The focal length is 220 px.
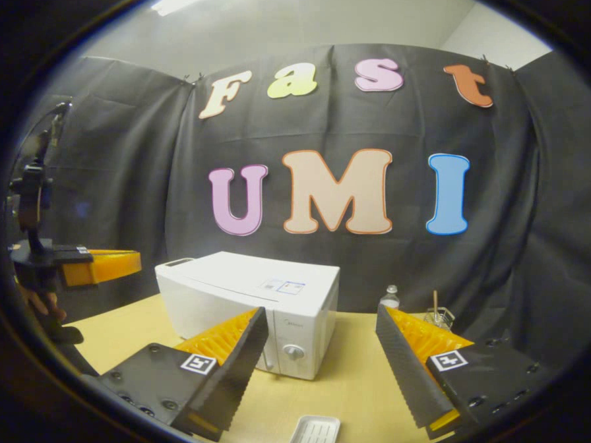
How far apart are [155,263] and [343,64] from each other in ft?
4.531

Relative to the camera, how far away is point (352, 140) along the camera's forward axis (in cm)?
64.0

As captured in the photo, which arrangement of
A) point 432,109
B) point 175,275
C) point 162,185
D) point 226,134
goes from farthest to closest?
point 162,185
point 226,134
point 432,109
point 175,275

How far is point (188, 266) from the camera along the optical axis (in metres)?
0.523

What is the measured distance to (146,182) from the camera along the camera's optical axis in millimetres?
840

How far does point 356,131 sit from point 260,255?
61.2 centimetres

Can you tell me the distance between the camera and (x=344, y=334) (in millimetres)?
540

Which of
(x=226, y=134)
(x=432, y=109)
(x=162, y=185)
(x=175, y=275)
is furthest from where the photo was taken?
(x=162, y=185)

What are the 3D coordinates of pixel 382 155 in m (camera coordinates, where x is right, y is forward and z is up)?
(0.277, 0.608, 0.246)

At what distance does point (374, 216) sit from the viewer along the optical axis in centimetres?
63.2

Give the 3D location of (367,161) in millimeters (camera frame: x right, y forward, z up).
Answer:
(227, 626, 220)

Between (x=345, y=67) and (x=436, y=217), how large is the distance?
759 mm

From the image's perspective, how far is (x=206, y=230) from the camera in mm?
865

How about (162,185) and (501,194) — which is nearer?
(501,194)

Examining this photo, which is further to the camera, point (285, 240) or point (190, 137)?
point (190, 137)

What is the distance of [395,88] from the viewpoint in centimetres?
57.0

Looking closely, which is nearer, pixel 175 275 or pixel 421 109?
pixel 175 275

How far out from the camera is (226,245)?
0.831 metres

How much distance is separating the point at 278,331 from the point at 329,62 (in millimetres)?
1051

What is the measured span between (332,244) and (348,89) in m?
0.655

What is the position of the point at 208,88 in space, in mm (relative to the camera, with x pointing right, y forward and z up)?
(-505, 849, 803)

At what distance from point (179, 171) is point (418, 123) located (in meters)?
1.060

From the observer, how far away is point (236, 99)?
78.3 centimetres
